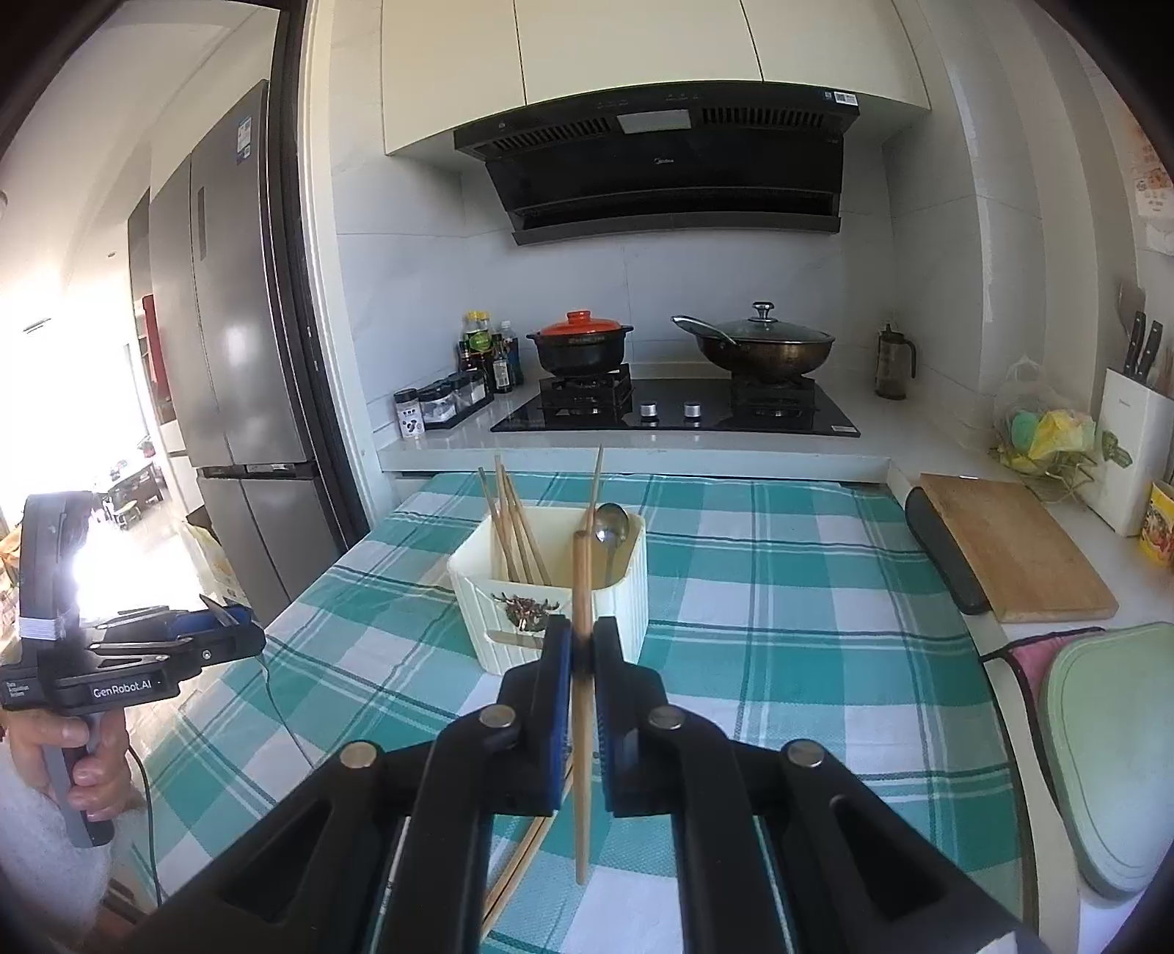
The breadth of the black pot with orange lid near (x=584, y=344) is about 0.20 m.
